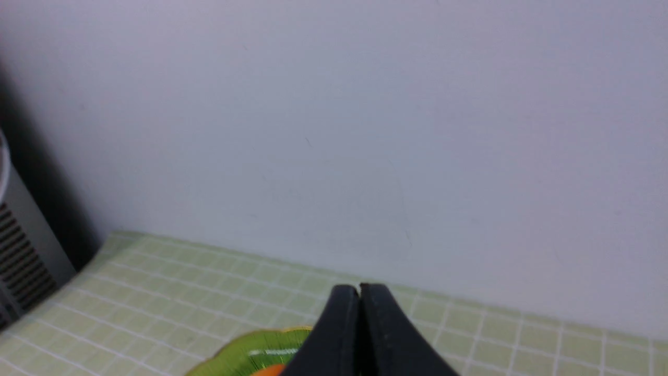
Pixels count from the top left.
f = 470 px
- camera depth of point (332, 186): 66 centimeters
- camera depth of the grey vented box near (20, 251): 90 centimeters
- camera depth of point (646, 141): 45 centimeters
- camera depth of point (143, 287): 85 centimeters
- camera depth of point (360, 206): 66 centimeters
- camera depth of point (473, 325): 66 centimeters
